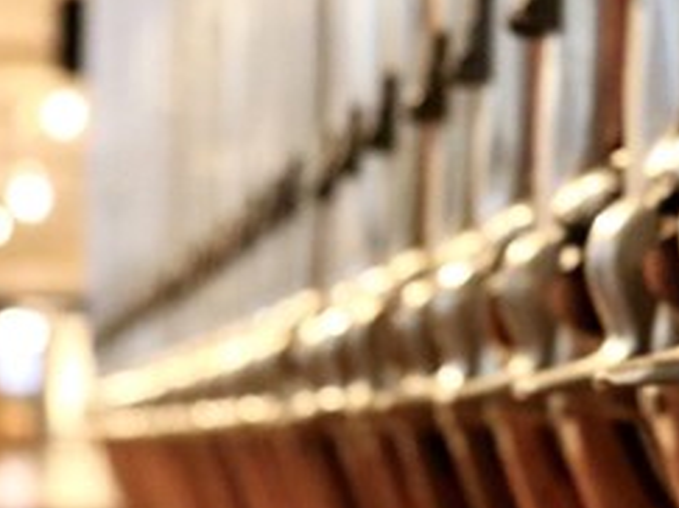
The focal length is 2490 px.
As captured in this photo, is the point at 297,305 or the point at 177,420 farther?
the point at 177,420

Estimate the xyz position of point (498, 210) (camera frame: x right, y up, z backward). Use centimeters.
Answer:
(7, 2, -108)

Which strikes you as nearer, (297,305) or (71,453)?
(297,305)

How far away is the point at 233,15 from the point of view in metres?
2.34

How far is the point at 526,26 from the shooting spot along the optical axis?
983 millimetres

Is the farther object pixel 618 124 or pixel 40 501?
pixel 40 501

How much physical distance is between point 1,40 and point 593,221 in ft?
25.7

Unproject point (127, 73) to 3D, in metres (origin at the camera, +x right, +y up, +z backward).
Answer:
(-0.31, 0.26, -3.65)

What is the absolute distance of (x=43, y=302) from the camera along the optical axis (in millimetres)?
5440

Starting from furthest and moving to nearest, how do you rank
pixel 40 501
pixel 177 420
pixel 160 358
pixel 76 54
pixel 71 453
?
pixel 71 453 → pixel 40 501 → pixel 76 54 → pixel 160 358 → pixel 177 420

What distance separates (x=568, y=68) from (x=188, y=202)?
1.89 metres

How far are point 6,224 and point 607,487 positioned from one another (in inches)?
485

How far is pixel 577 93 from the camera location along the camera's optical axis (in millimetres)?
954

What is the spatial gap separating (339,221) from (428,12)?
0.28 meters

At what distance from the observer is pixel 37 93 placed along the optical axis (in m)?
9.52

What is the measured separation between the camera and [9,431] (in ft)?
59.0

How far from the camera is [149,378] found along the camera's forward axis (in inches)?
111

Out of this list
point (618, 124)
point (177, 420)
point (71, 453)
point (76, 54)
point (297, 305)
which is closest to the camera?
point (618, 124)

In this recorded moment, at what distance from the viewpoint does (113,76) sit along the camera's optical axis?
391cm

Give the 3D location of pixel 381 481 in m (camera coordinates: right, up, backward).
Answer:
(0.02, -0.13, -1.38)

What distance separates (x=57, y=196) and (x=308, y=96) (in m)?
10.8

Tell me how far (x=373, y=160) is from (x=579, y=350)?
56cm

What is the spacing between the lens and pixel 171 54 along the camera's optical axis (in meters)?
3.00
